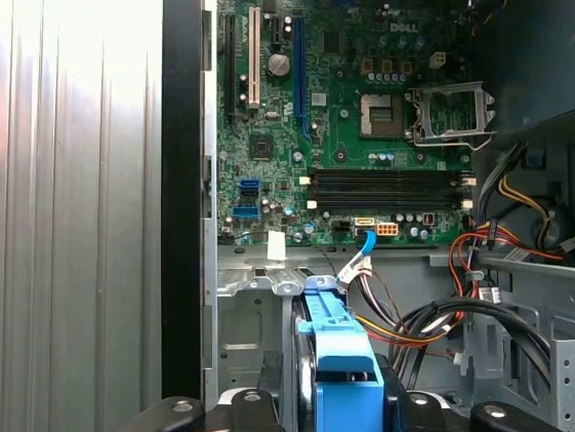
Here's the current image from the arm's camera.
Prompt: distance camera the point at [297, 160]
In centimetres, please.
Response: 37 cm from the camera.

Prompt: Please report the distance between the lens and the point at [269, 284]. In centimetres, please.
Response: 22 cm or so.

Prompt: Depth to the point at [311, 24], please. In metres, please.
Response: The camera is 0.37 m from the point at [311, 24].

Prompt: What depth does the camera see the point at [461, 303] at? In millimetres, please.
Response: 319 mm.

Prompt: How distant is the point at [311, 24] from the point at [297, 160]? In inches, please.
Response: Looks like 5 in.

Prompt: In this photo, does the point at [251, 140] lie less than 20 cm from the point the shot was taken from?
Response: no

